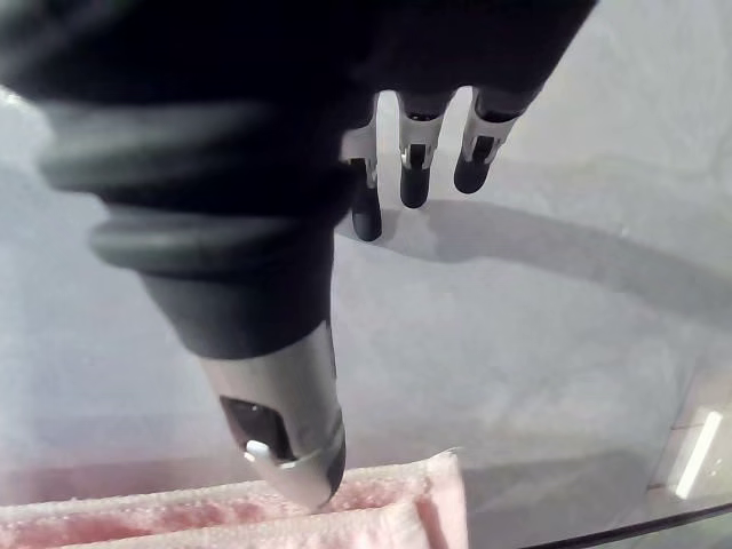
please estimate depth for the surface at (692, 207)
Answer: ~25.4 centimetres
Does the camera see the surface at (682, 436) at a greater distance than the surface at (597, 379)? Answer yes or no.
Answer: yes
Compute the depth of the surface at (609, 235) in camera coordinates.
Answer: ~23.2 centimetres
I want the depth gap: how far behind the surface at (490, 93) is the surface at (719, 200)?
Answer: ~17.1 centimetres
Depth estimate for the surface at (36, 160), please.
Answer: ~13.2 centimetres
How far is the surface at (719, 200) from the surface at (692, 207)?
Answer: ~3.5 centimetres
